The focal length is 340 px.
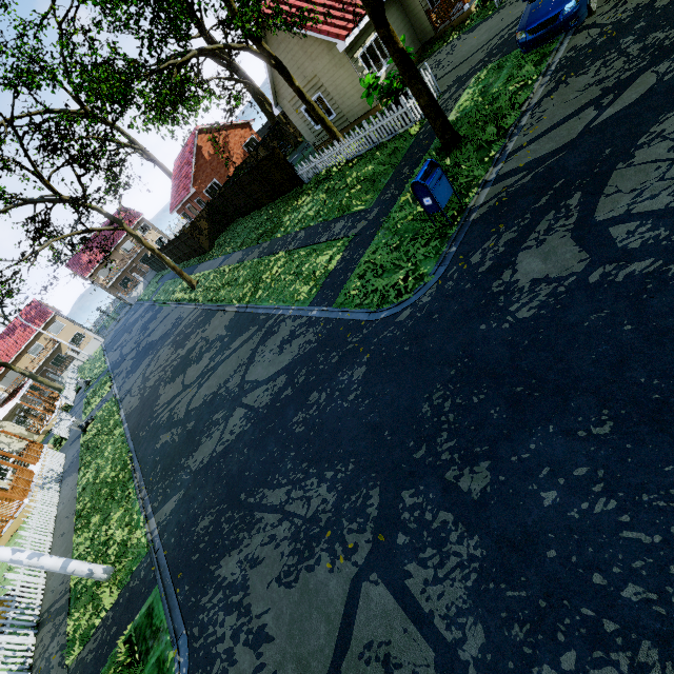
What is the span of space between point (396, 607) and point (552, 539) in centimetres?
190

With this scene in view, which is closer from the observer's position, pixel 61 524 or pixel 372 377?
pixel 372 377

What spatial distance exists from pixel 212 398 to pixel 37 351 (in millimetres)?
55916

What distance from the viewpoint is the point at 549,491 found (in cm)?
356

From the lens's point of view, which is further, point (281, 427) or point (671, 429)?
point (281, 427)

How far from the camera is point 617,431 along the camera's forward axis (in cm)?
347

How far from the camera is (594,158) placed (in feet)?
19.3

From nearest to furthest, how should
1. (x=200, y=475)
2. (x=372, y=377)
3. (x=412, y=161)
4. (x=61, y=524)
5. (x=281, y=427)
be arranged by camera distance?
(x=372, y=377) < (x=281, y=427) < (x=200, y=475) < (x=412, y=161) < (x=61, y=524)

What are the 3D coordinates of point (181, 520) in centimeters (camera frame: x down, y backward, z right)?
(427, -783, -361)

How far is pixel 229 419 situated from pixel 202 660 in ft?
16.1

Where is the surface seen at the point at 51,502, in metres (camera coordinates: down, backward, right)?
(7.16, -14.55, -12.35)

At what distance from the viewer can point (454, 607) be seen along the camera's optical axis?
3520 millimetres

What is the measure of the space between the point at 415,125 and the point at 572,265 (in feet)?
32.6

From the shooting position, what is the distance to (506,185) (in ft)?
23.3

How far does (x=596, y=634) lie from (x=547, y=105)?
31.9 feet

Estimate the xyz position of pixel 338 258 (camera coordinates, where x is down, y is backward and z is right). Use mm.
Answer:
(-2428, -10430, 49)

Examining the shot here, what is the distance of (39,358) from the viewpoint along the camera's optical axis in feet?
156

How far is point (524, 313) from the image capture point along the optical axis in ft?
16.4

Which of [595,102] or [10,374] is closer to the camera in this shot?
[595,102]

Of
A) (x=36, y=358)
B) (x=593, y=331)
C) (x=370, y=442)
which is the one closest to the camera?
(x=593, y=331)

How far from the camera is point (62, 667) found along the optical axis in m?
7.45

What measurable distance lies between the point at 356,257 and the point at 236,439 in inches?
231

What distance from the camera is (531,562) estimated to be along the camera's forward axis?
10.9 ft
